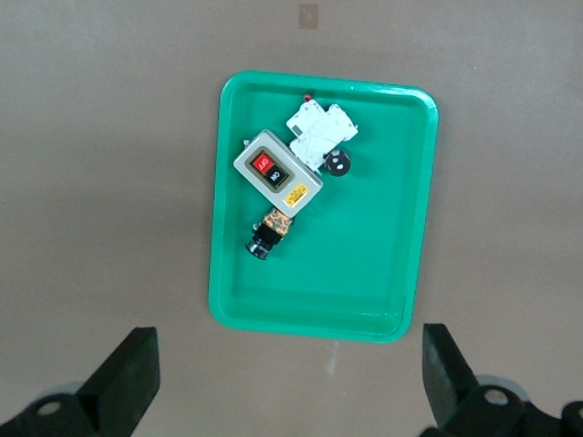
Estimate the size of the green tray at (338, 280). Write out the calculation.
Physical size ≈ 33.0 cm
Opposite edges: (306, 334), (332, 79)
Size in pixels = √((332 − 306)² + (334 − 79)²) = 256 px
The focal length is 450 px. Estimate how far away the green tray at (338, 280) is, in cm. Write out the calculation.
Depth = focal length × physical size ÷ size in pixels = 450 × 33.0 ÷ 256 = 58.0 cm
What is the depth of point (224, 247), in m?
0.570
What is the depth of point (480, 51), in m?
0.549
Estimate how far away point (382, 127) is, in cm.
56.4
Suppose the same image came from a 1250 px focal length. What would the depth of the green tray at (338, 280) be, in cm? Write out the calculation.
Depth = focal length × physical size ÷ size in pixels = 1250 × 33.0 ÷ 256 = 161.1 cm
